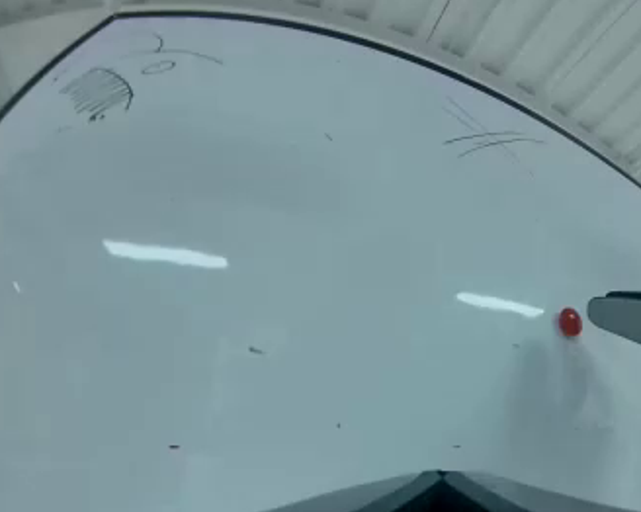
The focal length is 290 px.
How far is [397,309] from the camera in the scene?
0.661 feet

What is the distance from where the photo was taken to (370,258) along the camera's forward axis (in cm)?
22.2

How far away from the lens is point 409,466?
14.2cm

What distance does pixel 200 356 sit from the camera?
17.5 centimetres

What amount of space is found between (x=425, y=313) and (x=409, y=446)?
95mm

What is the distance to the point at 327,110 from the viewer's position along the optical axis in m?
0.32

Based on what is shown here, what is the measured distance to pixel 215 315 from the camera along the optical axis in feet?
0.62

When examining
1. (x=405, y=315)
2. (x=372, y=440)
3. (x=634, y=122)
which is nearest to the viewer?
(x=372, y=440)

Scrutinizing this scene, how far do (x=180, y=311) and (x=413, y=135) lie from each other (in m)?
0.28

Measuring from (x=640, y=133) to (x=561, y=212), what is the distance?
2.19 metres

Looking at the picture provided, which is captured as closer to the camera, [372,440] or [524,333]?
[372,440]

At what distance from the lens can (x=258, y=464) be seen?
0.14 m

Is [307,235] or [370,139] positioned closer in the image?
[307,235]

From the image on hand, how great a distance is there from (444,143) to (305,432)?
32.0 cm

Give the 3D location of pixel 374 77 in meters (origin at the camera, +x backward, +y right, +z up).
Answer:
(-0.372, 0.052, 0.231)

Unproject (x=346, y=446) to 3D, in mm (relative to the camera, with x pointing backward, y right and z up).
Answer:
(-149, 8, -108)

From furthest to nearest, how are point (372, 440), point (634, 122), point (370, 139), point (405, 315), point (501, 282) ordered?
1. point (634, 122)
2. point (370, 139)
3. point (501, 282)
4. point (405, 315)
5. point (372, 440)

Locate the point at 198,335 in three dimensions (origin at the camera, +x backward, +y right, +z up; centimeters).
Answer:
(-18.2, -7.5, -4.4)

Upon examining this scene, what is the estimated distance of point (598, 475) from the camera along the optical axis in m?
0.12

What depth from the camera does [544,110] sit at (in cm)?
138.2

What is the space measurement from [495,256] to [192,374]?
25.3cm

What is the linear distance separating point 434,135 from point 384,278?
0.681 ft

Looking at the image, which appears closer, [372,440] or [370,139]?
[372,440]
